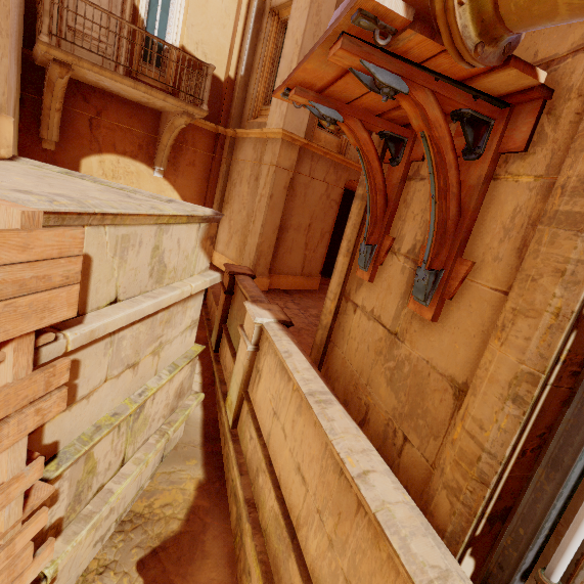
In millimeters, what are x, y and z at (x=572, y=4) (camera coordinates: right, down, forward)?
(1076, -1102, 1190)

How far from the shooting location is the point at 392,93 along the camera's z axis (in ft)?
6.41

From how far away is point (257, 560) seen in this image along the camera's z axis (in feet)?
10.9

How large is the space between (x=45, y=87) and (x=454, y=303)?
10.0 metres

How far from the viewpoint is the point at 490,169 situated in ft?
6.97

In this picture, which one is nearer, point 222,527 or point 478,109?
point 478,109

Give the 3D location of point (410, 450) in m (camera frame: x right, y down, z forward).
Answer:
(0.91, 1.21, 2.49)

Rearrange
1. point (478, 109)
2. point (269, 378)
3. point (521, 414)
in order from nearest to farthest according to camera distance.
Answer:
point (521, 414) < point (478, 109) < point (269, 378)

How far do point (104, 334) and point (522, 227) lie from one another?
3390 millimetres

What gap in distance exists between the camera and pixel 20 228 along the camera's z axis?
174cm

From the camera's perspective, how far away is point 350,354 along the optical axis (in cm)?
360

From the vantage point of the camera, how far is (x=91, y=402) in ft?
10.5

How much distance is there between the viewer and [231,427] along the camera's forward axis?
16.4 ft

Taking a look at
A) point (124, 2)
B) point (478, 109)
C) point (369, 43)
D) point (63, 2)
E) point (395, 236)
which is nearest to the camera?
point (369, 43)

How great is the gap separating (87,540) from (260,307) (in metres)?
3.28

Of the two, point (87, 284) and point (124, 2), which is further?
point (124, 2)

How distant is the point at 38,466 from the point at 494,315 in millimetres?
3182

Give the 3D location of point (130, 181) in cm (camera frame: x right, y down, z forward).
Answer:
(-487, -336, 1007)

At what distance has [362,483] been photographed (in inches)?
86.3

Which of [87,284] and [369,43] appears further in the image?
[87,284]

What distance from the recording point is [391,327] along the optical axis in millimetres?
2965

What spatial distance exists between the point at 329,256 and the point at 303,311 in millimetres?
5607

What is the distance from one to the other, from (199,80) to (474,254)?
9533 millimetres
